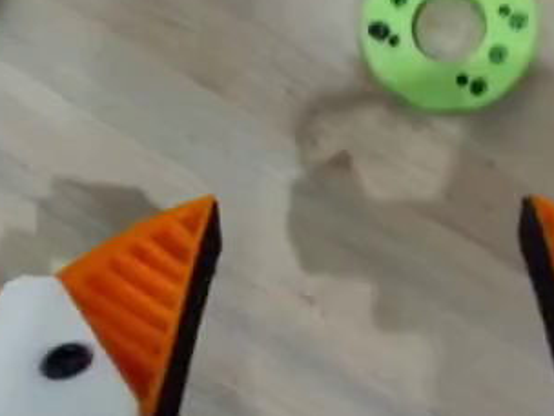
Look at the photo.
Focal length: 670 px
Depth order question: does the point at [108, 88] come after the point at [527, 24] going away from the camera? yes
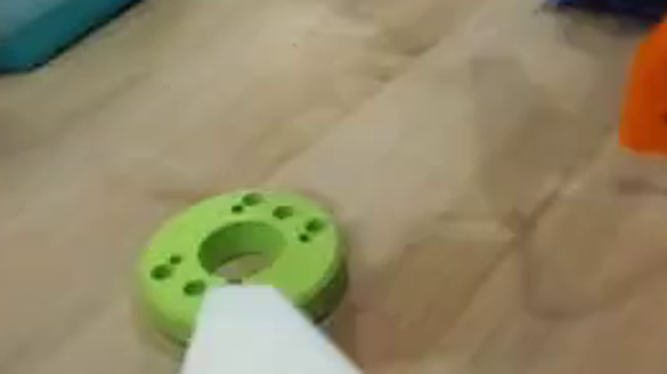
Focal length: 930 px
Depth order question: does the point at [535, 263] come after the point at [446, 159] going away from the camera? no
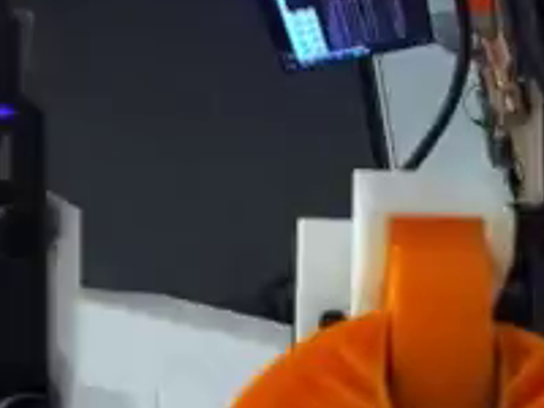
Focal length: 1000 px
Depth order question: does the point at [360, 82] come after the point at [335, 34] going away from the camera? yes
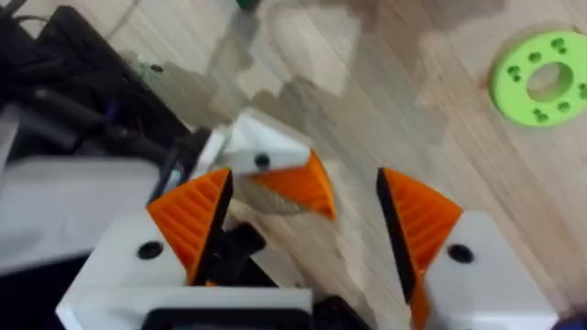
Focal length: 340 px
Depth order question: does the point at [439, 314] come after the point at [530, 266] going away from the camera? no
